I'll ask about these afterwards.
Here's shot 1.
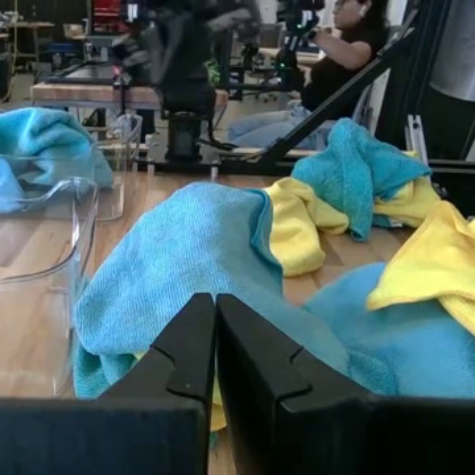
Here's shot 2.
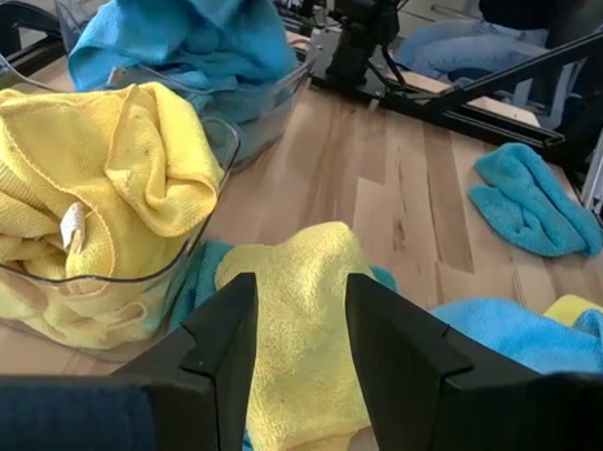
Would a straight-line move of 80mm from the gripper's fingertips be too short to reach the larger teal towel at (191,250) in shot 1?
yes
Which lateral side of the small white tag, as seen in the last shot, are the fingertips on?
right
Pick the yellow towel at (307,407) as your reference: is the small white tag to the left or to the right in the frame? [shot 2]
left
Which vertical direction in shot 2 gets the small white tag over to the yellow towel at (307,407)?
down
